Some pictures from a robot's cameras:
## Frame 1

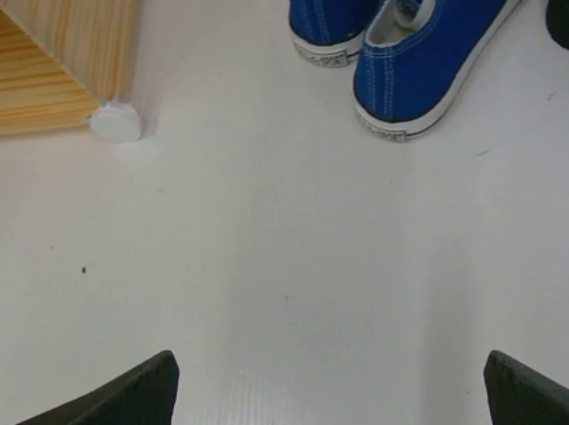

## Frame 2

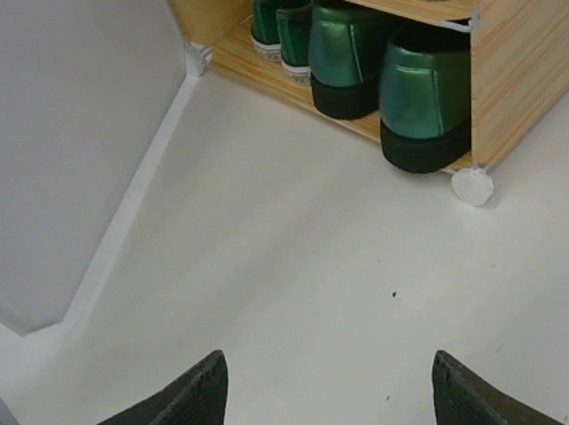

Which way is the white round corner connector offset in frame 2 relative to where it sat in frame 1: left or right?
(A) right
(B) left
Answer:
A
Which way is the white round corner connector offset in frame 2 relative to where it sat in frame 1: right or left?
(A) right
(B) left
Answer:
A
